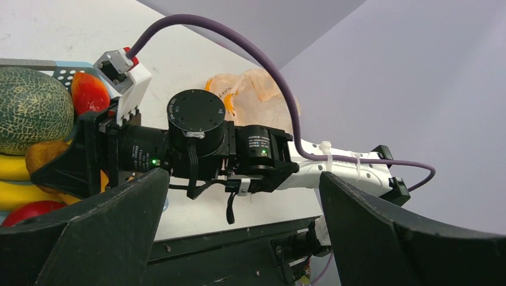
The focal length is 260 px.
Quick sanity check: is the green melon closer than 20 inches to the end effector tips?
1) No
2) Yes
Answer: 2)
